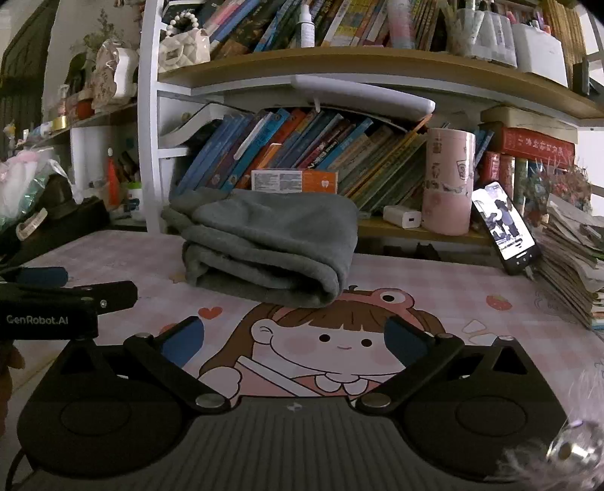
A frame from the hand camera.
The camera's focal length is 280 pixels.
Please report the distance between the lens and pixel (283, 267). Roughly is fine. 272mm
Is pixel (271, 343) set back farther from the camera than pixel (127, 165)? (Y/N) N
Order the printed cartoon girl at (328, 335) and pixel (376, 264) by distance to the camera: which is closest? Don't guess: give not visible if it isn't shown. the printed cartoon girl at (328, 335)
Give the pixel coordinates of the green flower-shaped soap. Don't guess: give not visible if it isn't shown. not visible
What's the camera depth reading for the grey garment? Roughly is fine. Don't guess: give not visible if it isn't shown. 292mm
